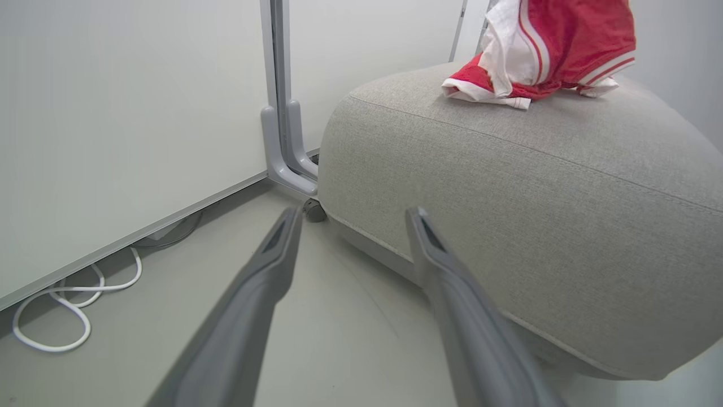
The camera sees the clothing at [559, 44] at a depth of 31 centimetres.
The camera sees the seat at [509, 198] at a depth of 31 centimetres.
The camera sees pixel [612, 393] at a depth of 39 centimetres.
The camera sees pixel [396, 320] at a depth of 48 centimetres.
